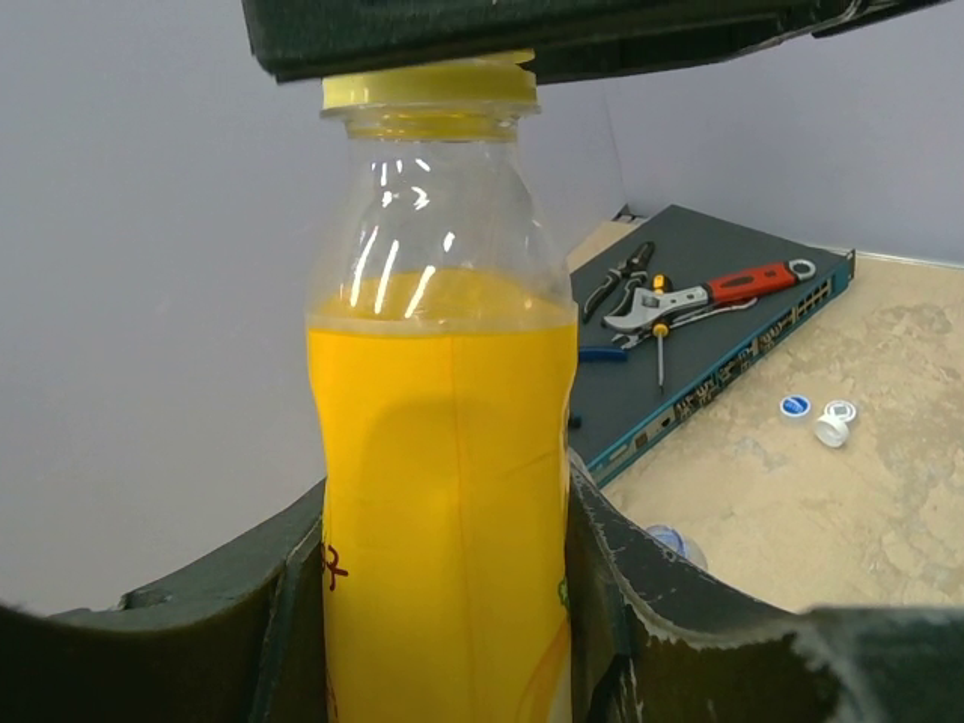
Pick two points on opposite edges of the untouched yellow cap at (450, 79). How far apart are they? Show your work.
Real size ≈ 3.1 cm
Opposite edges: (322, 82), (533, 78)
Size in pixels = √((533 − 322)² + (82 − 78)²) = 211 px
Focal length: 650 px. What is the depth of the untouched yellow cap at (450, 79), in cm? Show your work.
Distance from the camera = focal length × real size ÷ size in pixels = 650 × 3.1 ÷ 211 = 9.5 cm
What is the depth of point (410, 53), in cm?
7.9
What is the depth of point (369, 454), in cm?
9.3
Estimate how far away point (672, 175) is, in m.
1.025
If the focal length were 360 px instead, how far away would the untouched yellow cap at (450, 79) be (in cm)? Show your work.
Distance from the camera = focal length × real size ÷ size in pixels = 360 × 3.1 ÷ 211 = 5.3 cm
